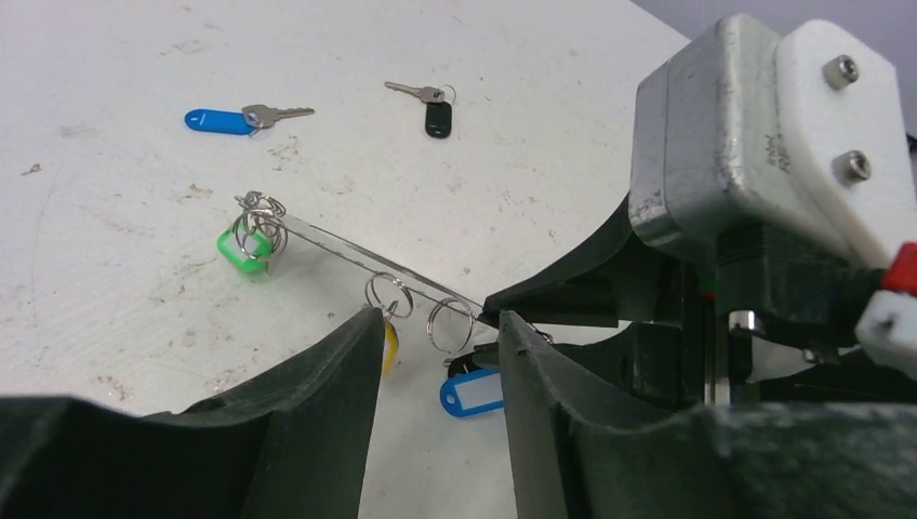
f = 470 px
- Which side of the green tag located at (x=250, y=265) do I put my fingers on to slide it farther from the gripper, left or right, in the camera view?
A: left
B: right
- B: right
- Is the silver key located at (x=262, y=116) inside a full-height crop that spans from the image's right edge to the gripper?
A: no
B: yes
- A: no
